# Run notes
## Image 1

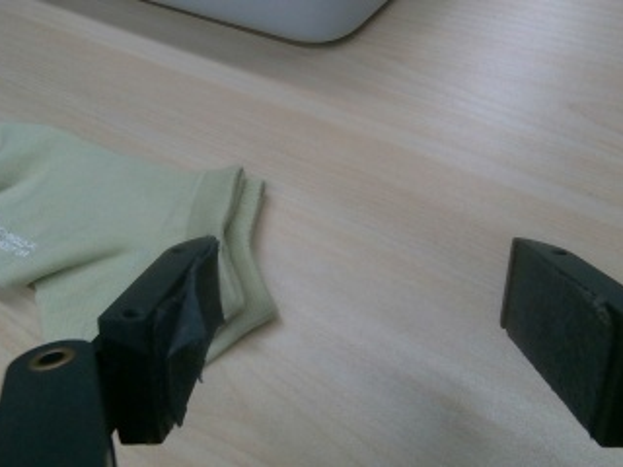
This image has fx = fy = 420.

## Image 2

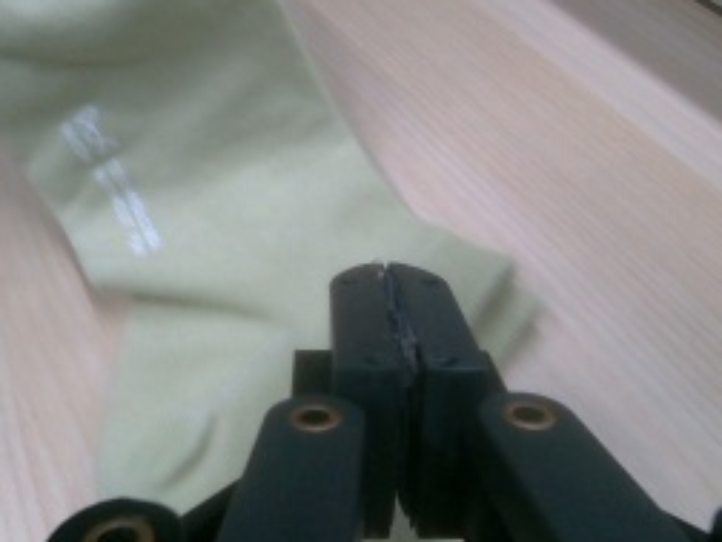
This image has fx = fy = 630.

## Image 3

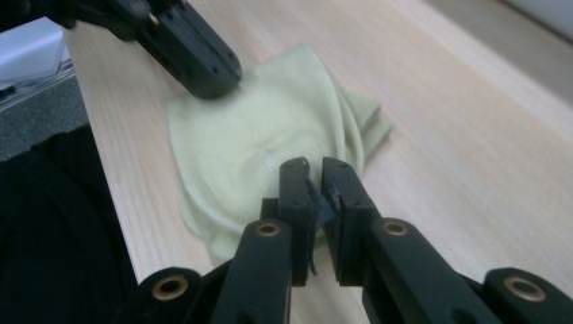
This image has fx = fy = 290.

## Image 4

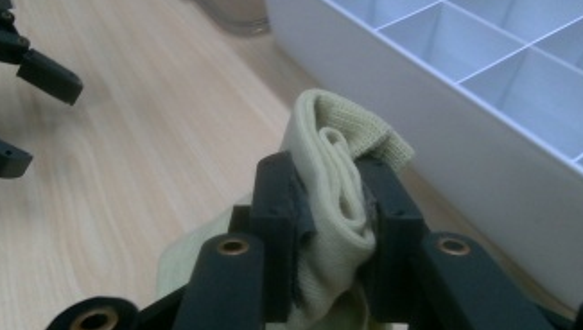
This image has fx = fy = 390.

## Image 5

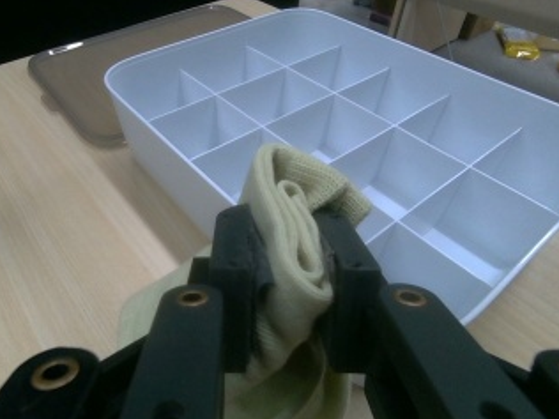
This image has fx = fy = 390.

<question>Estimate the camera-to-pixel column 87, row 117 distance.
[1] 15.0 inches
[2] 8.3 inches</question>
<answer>1</answer>
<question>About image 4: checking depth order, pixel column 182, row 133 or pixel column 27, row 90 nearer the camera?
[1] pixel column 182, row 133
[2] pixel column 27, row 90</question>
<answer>1</answer>
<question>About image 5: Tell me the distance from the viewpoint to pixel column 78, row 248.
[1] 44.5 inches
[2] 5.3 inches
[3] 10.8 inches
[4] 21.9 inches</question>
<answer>3</answer>
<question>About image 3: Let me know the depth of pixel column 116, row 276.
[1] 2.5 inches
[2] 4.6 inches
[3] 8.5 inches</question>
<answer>3</answer>
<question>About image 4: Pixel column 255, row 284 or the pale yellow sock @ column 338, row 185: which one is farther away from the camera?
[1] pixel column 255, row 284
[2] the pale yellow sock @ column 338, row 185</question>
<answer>2</answer>
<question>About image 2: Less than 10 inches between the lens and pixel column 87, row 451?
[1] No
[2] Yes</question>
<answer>2</answer>
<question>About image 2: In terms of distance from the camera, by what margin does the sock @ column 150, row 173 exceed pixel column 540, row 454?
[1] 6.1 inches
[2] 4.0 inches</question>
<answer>2</answer>
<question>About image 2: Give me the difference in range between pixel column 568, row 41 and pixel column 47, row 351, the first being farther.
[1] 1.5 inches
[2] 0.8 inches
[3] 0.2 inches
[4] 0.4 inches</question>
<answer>1</answer>
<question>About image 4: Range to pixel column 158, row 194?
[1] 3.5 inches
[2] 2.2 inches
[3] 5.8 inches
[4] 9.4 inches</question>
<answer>4</answer>
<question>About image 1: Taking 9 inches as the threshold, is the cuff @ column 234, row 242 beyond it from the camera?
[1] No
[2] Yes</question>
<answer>1</answer>
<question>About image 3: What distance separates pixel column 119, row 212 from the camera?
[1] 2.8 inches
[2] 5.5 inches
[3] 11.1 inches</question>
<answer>2</answer>
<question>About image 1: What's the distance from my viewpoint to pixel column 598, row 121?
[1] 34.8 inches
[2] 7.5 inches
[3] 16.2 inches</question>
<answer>2</answer>
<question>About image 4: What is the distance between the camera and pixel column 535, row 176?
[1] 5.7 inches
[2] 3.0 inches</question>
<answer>1</answer>
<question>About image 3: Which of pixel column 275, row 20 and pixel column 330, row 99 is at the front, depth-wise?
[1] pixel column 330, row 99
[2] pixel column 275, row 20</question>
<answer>1</answer>
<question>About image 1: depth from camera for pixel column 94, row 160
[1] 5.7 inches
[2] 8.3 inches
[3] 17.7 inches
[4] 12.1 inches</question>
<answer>2</answer>
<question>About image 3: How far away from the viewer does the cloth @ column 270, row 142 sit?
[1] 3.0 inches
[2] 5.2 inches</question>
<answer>2</answer>
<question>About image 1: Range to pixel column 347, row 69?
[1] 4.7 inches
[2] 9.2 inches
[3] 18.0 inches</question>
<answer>2</answer>
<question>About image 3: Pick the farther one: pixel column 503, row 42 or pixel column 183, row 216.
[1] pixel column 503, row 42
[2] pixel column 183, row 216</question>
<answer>1</answer>
